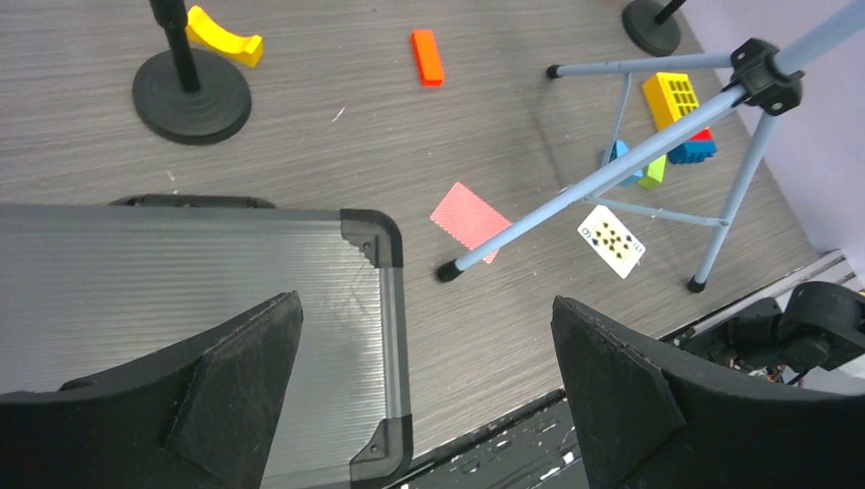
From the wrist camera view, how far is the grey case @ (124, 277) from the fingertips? 24.3cm.
